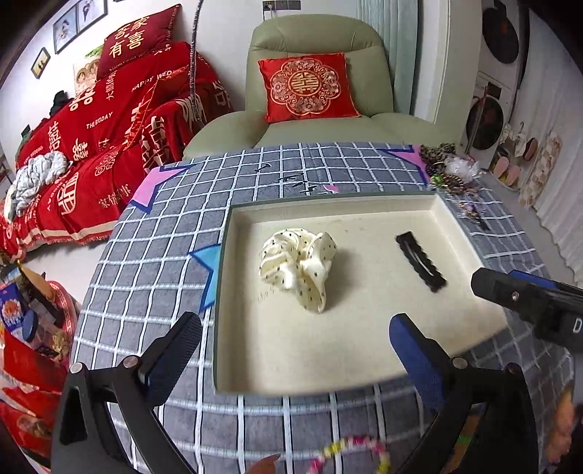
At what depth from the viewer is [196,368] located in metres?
0.176

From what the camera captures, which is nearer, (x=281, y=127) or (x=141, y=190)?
(x=141, y=190)

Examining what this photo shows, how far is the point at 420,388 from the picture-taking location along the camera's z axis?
0.215 ft

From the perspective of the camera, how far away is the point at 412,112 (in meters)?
1.021

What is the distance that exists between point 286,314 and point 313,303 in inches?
1.14

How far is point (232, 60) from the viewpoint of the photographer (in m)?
1.088

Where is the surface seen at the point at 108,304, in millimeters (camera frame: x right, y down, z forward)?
(-246, 73, 215)

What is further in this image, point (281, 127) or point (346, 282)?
point (281, 127)

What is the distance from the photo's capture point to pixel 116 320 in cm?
20.3

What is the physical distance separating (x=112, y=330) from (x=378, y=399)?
0.980 ft

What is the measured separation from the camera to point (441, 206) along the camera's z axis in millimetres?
267

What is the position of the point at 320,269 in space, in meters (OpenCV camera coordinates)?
(0.022, 0.017, 0.184)

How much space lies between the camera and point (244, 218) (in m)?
0.275

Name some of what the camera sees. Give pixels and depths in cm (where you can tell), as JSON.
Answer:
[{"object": "red-covered sofa", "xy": [91, 146]}, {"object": "black scalloped hair clip", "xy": [421, 261], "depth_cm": 22.9}, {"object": "green armchair", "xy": [319, 35]}, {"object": "cream polka-dot scrunchie", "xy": [302, 266], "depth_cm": 19.2}, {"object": "shallow cream tray", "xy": [364, 368], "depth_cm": 17.1}]

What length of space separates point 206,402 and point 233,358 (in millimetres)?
52

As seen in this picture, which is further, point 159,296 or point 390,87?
point 390,87

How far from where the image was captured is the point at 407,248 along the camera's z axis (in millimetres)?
238

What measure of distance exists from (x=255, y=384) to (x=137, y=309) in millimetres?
167
